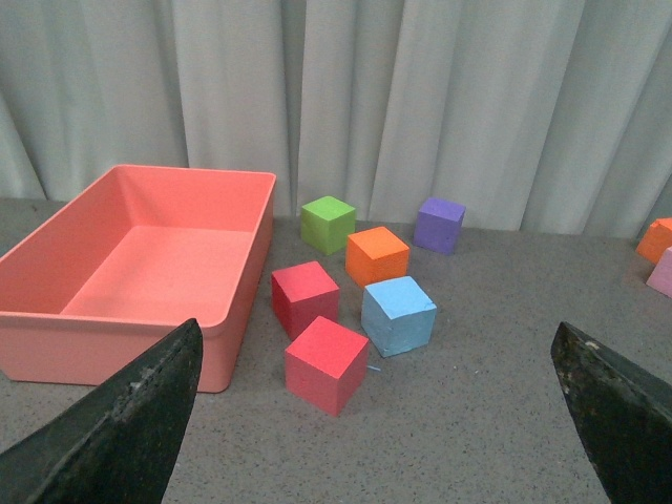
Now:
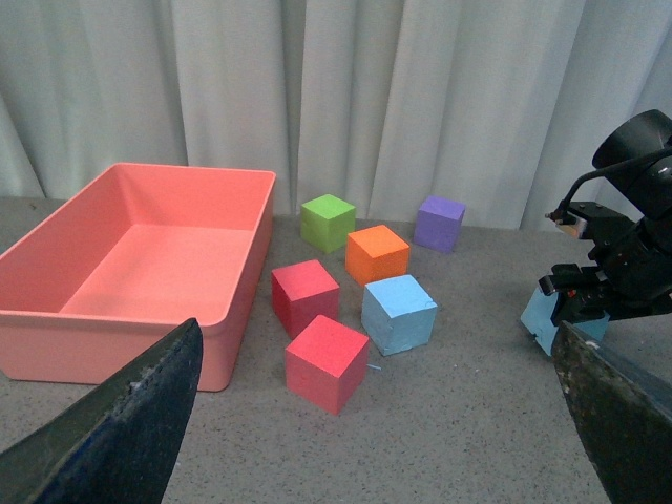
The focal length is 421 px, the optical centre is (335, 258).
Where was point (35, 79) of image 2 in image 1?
[36, 81]
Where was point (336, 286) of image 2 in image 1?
[336, 287]
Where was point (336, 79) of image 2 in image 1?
[336, 81]
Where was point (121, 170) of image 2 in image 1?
[122, 172]
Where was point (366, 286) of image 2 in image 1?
[366, 287]
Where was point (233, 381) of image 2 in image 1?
[233, 382]
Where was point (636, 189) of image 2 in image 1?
moved
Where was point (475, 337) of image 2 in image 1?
[474, 338]
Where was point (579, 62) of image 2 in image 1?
[578, 64]
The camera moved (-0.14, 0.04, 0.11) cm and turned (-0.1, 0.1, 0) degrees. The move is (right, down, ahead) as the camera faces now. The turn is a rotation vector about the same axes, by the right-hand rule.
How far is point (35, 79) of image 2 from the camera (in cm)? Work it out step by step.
Same point in image 1: (36, 81)
Lens distortion: small
Corrected for the turn = (36, 81) rotated by (0.1, -0.1, 0) degrees = (35, 80)
Disparity in y = 80 - 79 = 1 px, too small to triangulate
Depth by eye ≈ 63.8 cm
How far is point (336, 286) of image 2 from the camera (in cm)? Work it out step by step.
Same point in image 1: (336, 287)
Lens distortion: small
Corrected for the turn = (336, 287) rotated by (0.1, -0.1, 0) degrees = (335, 286)
Disparity in x = 335 - 336 = -1 px, too small to triangulate
Depth by eye ≈ 47.2 cm
